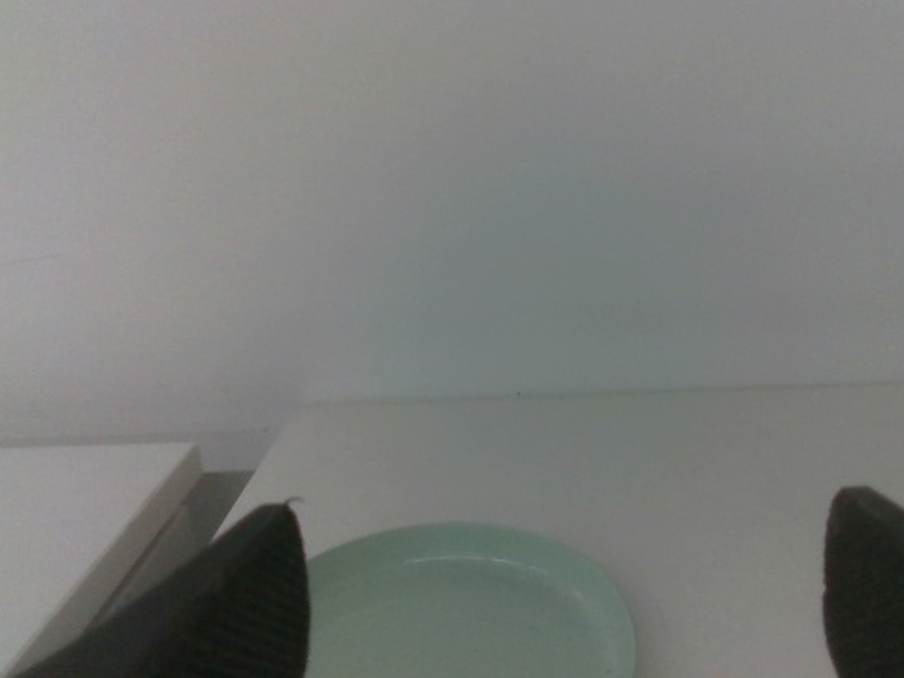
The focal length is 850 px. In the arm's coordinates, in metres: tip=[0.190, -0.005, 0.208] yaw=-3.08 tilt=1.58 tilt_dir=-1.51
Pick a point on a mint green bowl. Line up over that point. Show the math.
Mint green bowl: at (466, 603)
Where the gripper would land: below the picture
Gap right in the picture: about -0.046 m
Gap up in the picture: about 0.245 m
Picture right, in the arm's axes = (cos(yaw), sin(yaw)) = (cos(-3.08), sin(-3.08)) = (-0.998, -0.062)
Picture up, in the arm's axes = (-sin(yaw), cos(yaw)) = (0.062, -0.998)
Move = gap right * picture right + gap up * picture up = -0.046 * (-0.998, -0.062) + 0.245 * (0.062, -0.998) = (0.061, -0.242) m
New position = tip + move = (0.190, -0.005) + (0.061, -0.242) = (0.251, -0.247) m
Length of the move = sqrt(0.061^2 + (-0.242)^2) = 0.250 m
Lined up before the move (within 0.02 m)? 0.250 >= 0.02, so no
